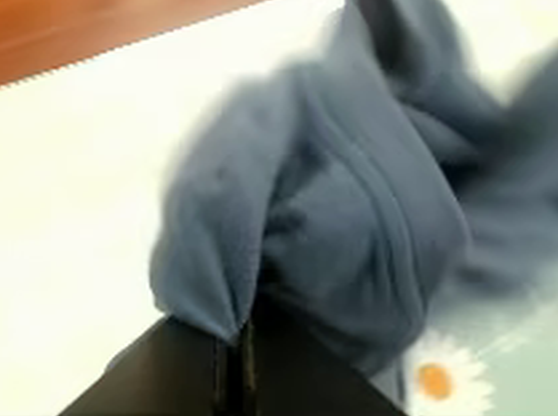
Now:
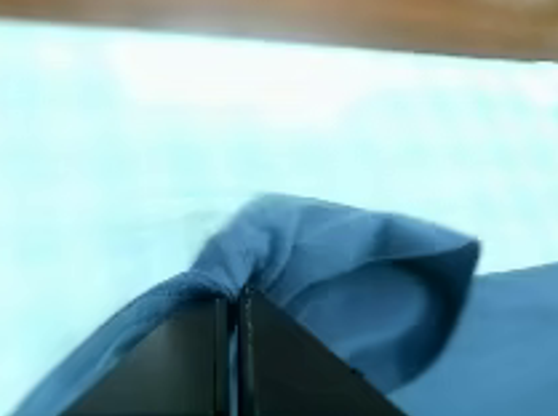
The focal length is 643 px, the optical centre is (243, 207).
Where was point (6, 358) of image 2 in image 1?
[69, 379]
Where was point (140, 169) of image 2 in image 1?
[130, 182]
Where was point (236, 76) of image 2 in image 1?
[191, 63]
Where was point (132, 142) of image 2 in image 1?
[116, 160]
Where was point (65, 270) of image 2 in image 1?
[94, 292]
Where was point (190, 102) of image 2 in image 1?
[157, 104]
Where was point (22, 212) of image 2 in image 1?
[43, 254]
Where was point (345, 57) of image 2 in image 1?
[290, 4]
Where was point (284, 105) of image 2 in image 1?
[243, 74]
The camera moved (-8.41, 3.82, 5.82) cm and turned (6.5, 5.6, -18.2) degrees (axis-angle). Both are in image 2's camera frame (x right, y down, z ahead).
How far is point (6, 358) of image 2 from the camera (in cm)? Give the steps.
Match in image 1: (69, 379)
Lens distortion: small
With the camera's turn undone = (69, 379) rotated by (-6.5, -5.6, 18.2) degrees = (-68, 388)
Parallax in x = -68 - 6 = -74 px
Pixels from centre = -68 - 243 = -311 px
Depth = (focal length × move right - pixels from centre × move ahead) / parallax = (643 × (-8.41) - (-311) × 5.82) / (-74) = (-5407.63 - (-1810.02)) / (-74) = -3597.61 / (-74) = 48.6 cm
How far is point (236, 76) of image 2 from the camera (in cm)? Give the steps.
Match in image 1: (191, 63)
Lens distortion: small
With the camera's turn undone = (191, 63) rotated by (-6.5, -5.6, 18.2) degrees = (166, 117)
Parallax in x = 166 - 236 = -70 px
Pixels from centre = 166 - 243 = -77 px
Depth = (focal length × move right - pixels from centre × move ahead) / parallax = (643 × (-8.41) - (-77) × 5.82) / (-70) = (-5407.63 - (-448.14)) / (-70) = -4959.49 / (-70) = 70.8 cm
